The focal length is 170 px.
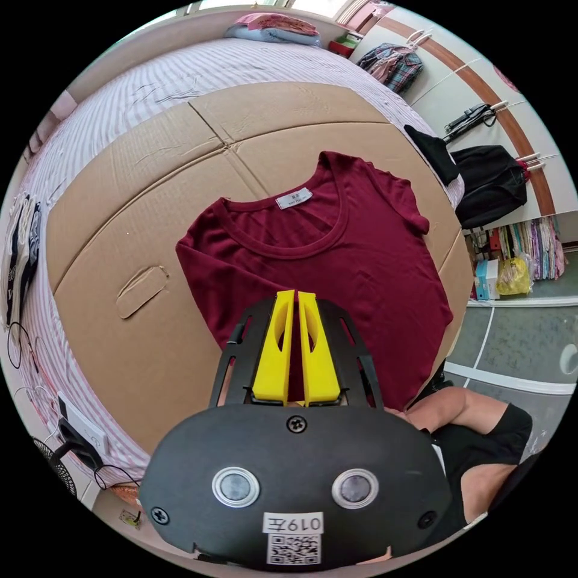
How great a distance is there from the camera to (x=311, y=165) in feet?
1.35

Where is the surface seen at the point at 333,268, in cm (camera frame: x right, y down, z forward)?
(10.3, -5.8, 40.0)

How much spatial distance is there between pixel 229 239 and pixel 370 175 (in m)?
0.50

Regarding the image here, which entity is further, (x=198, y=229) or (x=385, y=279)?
(x=385, y=279)

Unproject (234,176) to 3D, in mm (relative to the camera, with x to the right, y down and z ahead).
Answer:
(-144, -297, 358)

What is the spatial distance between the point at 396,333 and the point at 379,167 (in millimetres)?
599

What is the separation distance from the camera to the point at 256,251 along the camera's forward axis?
355 mm

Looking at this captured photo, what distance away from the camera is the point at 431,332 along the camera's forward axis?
1.674 feet

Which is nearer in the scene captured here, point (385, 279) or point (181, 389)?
point (181, 389)

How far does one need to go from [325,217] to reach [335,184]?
0.12 metres

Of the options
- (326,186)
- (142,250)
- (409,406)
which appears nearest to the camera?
(142,250)

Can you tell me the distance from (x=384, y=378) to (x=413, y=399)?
28.8 centimetres

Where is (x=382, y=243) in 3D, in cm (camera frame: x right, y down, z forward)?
(27.0, -14.6, 44.7)

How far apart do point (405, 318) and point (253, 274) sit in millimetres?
471

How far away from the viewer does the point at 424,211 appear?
0.54m

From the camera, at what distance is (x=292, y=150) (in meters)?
0.40

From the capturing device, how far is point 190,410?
307 millimetres

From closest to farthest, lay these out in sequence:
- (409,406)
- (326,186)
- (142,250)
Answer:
1. (142,250)
2. (326,186)
3. (409,406)

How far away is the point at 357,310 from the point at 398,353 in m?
0.23

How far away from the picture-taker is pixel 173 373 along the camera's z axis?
30.5 centimetres

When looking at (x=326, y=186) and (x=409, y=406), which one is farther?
(x=409, y=406)

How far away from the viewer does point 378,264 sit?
43.8 centimetres

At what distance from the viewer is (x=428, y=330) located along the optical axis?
1.650 ft
